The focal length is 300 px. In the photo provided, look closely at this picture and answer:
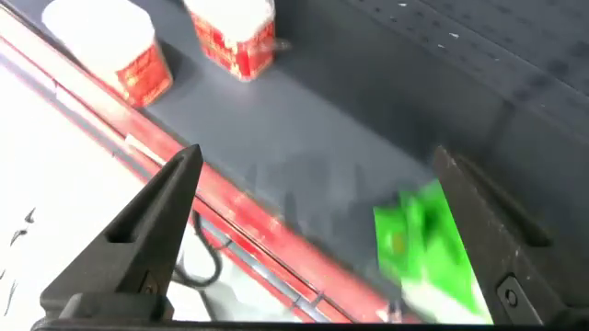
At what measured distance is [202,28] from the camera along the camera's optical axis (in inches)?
12.52

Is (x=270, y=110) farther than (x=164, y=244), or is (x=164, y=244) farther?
(x=270, y=110)

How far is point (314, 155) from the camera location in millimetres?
326

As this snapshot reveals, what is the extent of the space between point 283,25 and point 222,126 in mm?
163

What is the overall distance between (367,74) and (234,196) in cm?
21.6

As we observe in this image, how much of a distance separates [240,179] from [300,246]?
0.09 metres

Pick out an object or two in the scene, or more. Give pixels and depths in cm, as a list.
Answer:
- green pack [428, 244]: 19.0 cm

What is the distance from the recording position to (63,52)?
37.7cm

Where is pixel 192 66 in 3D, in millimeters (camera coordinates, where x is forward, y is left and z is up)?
(362, 112, 116)

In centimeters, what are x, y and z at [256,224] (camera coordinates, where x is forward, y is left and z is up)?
(30.4, 3.1, -5.9)

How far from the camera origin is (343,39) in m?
0.39

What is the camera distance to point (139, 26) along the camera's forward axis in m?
0.28

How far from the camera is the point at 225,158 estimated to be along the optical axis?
1.043 feet

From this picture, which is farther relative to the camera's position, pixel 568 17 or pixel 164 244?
pixel 568 17

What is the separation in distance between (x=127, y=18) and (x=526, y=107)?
17.61 inches

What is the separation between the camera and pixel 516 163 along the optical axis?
0.34 m

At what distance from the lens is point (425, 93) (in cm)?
37.0

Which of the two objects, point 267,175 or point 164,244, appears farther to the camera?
point 267,175
